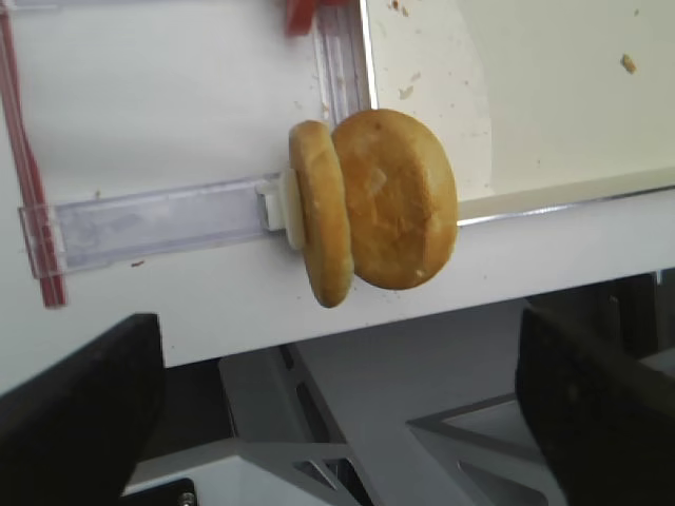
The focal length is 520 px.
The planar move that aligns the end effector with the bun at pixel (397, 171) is 2.7 cm right and 0.8 cm up.
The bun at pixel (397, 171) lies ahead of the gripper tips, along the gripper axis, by 12.9 cm.
